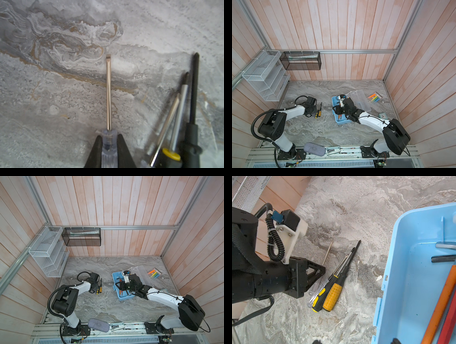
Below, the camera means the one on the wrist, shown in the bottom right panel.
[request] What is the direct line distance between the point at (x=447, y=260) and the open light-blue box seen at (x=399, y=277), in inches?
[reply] 2.9 inches
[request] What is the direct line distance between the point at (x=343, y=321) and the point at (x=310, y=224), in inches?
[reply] 13.2 inches
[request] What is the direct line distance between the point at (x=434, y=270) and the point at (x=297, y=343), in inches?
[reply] 12.3 inches
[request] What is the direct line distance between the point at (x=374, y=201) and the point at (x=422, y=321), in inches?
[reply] 10.7 inches
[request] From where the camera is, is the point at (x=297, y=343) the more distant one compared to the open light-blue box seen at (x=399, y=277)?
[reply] yep
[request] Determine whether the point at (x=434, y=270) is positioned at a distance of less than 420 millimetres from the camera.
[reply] yep
